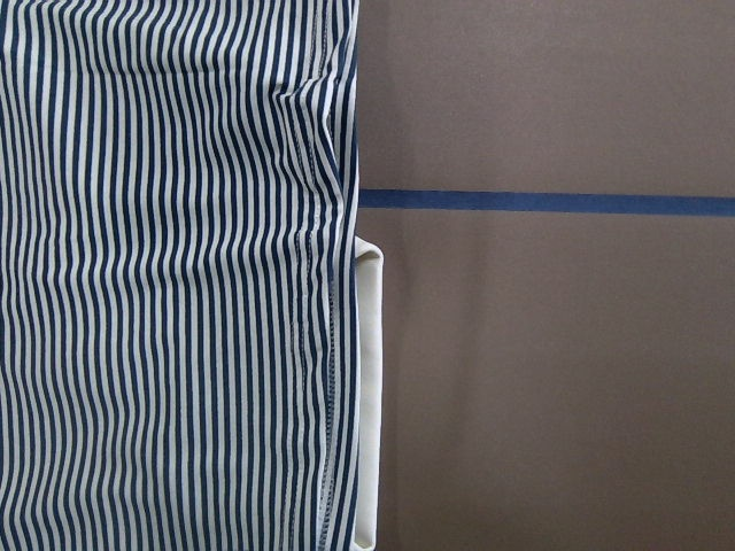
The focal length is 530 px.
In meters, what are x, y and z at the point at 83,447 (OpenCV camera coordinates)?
(-0.153, 0.093, 0.284)

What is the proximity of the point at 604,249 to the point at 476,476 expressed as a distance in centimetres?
13.7

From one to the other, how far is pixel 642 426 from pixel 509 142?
0.536 ft

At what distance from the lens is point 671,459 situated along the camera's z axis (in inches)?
10.82

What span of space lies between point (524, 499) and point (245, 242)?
19.8 centimetres

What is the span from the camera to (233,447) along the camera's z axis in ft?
0.915

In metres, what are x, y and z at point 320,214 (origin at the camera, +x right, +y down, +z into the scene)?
(-0.025, -0.031, 0.274)

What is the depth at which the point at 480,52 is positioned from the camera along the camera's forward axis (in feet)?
0.922

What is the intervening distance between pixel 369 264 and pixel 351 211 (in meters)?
0.029

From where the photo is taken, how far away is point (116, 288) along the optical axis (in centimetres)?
27.7

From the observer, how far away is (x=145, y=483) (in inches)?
11.08

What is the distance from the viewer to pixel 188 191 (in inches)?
10.91

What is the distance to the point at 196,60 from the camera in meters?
0.275

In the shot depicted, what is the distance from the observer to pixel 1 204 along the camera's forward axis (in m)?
0.285

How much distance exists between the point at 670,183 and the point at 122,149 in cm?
28.5

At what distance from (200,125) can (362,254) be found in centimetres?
10.8

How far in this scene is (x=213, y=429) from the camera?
28.0 centimetres

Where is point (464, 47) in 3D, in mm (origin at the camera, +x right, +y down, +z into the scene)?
(51, -120, 281)
